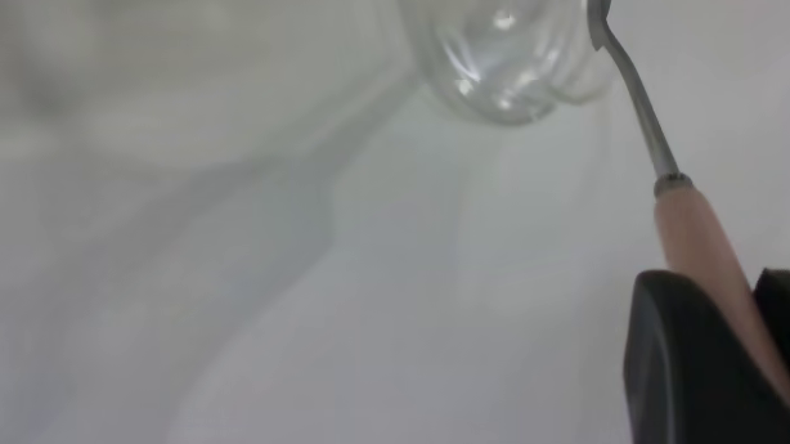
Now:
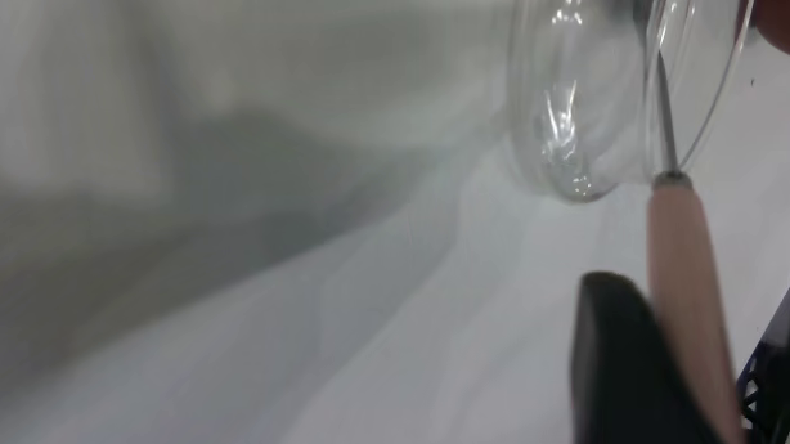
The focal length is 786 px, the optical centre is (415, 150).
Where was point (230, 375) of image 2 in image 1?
[209, 304]
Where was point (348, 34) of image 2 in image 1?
[255, 23]
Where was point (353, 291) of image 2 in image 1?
[313, 230]
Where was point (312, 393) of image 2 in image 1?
[291, 315]
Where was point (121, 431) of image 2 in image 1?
[120, 351]
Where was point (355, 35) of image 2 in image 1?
[263, 23]
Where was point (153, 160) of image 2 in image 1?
[99, 146]
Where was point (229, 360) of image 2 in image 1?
[205, 293]
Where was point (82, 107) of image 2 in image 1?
[31, 114]
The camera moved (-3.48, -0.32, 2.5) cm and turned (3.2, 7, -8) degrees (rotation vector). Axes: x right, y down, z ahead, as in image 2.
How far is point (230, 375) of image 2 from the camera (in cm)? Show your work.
Match in image 1: (209, 304)
Lens distortion: small
With the camera's turn undone = (209, 304) rotated by (-3.2, -7, 8) degrees = (75, 319)
Disparity in x = 75 - 230 = -155 px
Pixels from centre = 75 - 415 = -340 px
Depth = (focal length · move right - pixels from centre · move ahead) / disparity = (786 · (-3.48) - (-340) · 2.5) / (-155) = (-2735.28 - (-850)) / (-155) = -1885.28 / (-155) = 12.2 cm
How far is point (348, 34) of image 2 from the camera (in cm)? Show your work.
Match in image 1: (255, 23)
Lens distortion: small
With the camera's turn undone = (255, 23) rotated by (-3.2, -7, 8) degrees = (171, 36)
Disparity in x = 171 - 348 = -177 px
Pixels from centre = 171 - 415 = -244 px
Depth = (focal length · move right - pixels from centre · move ahead) / disparity = (786 · (-3.48) - (-244) · 2.5) / (-177) = (-2735.28 - (-610)) / (-177) = -2125.28 / (-177) = 12.0 cm
